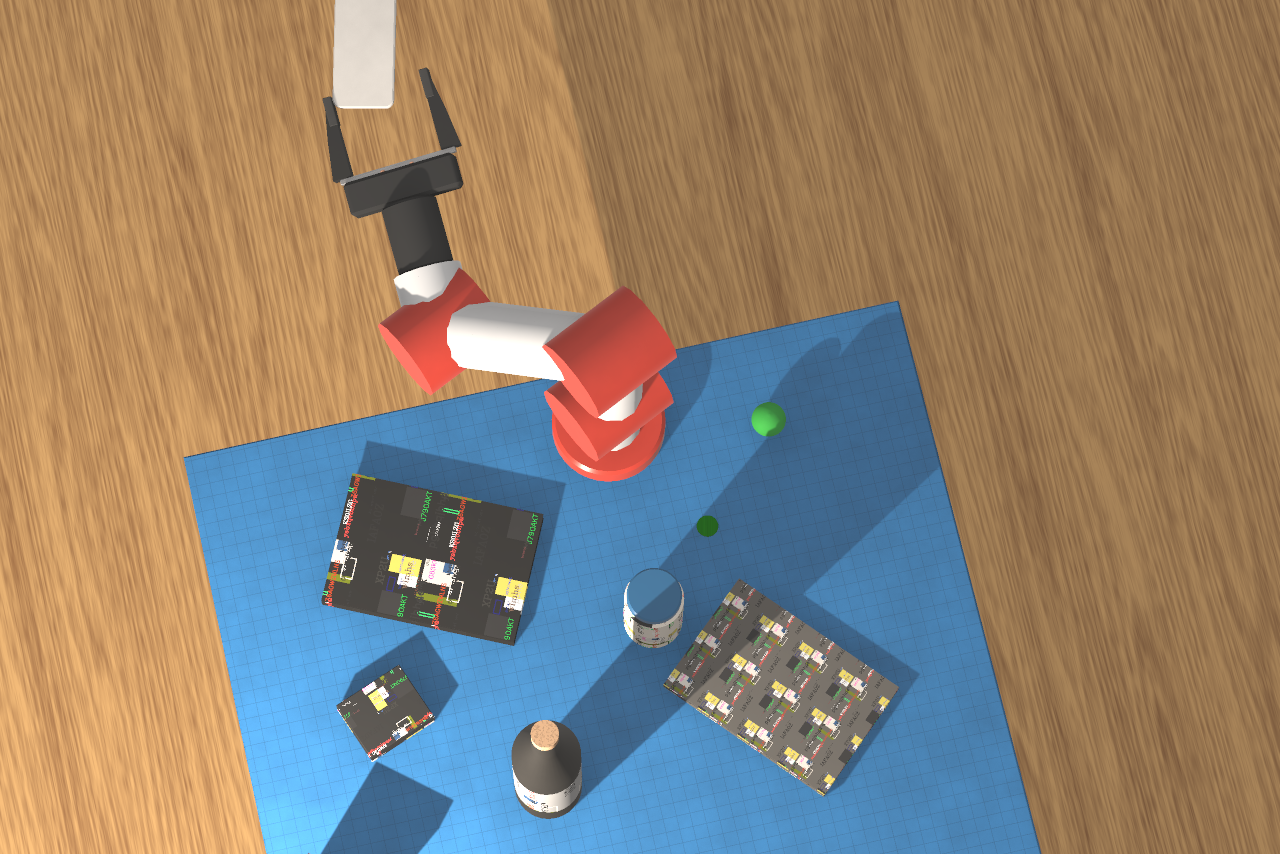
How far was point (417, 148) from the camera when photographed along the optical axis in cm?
584.5

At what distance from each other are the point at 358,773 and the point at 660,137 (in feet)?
4.716

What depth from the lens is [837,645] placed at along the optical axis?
4.741 meters

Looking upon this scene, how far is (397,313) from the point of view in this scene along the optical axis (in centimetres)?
461.3

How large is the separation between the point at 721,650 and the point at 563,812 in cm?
25.9

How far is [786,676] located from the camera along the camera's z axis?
4731 mm

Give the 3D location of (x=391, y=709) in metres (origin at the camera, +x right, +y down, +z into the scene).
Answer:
(-0.280, 0.319, 4.701)

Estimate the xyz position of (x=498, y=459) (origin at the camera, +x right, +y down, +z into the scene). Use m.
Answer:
(-0.163, 0.038, 4.808)

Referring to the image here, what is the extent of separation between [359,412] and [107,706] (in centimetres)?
53.1

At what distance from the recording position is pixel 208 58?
5.878 meters

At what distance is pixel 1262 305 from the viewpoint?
5.794 meters

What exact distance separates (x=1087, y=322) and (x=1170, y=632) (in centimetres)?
45.2

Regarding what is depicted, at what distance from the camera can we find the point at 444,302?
4.596m

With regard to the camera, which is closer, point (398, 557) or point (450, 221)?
point (398, 557)

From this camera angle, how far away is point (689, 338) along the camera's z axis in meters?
5.775

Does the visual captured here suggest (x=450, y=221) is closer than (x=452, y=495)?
No

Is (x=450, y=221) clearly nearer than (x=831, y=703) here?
No
